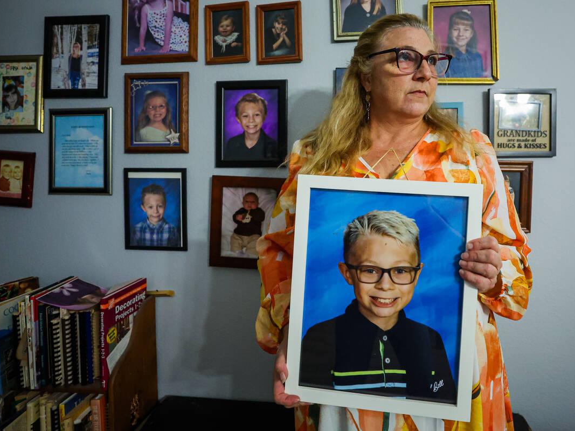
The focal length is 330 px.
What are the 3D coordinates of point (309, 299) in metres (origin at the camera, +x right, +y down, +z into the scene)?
(0.04, 0.17, 0.66)

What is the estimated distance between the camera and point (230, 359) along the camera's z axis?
1301 millimetres

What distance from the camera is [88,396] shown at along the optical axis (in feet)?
3.74

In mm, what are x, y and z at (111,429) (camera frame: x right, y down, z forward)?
(-555, 674, 1062)

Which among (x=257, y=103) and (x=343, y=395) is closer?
(x=343, y=395)

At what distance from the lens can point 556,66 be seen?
1.11 meters

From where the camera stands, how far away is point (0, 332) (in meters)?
1.13

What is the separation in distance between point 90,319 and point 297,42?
1171 mm

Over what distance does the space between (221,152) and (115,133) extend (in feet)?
1.46

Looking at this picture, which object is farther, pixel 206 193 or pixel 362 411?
pixel 206 193

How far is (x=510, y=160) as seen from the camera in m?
1.13

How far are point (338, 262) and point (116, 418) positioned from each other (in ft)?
3.13

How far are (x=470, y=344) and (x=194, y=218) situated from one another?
1015mm

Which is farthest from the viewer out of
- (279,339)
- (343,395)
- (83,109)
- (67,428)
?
(83,109)

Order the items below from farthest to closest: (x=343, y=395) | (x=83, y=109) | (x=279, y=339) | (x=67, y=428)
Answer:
(x=83, y=109) > (x=67, y=428) > (x=279, y=339) > (x=343, y=395)

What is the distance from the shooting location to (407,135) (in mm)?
807

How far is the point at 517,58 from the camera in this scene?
3.70 feet

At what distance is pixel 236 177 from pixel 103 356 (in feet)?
2.42

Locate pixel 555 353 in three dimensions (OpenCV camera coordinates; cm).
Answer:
(96, 49, 116)

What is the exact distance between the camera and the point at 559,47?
1108 millimetres

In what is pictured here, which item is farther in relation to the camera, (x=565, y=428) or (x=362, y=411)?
(x=565, y=428)

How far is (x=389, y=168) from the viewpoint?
2.55 feet

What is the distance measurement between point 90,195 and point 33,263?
39cm
